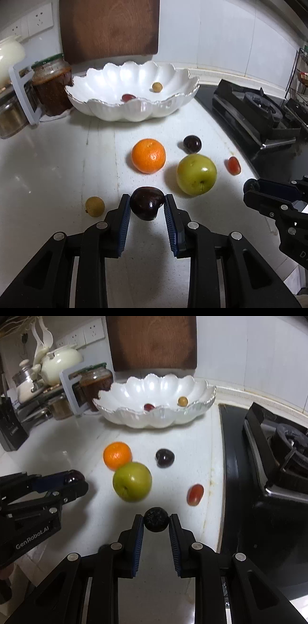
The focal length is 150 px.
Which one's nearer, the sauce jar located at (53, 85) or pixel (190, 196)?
pixel (190, 196)
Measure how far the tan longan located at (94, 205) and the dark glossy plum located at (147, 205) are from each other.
approx. 7 centimetres
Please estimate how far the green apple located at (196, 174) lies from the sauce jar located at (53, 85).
approx. 32 centimetres
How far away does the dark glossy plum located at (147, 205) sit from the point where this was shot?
approx. 11 centimetres
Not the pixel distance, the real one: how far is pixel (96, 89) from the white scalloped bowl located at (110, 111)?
approx. 18 centimetres
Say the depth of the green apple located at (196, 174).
approx. 15 centimetres
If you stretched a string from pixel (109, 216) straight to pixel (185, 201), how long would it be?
approx. 11 centimetres
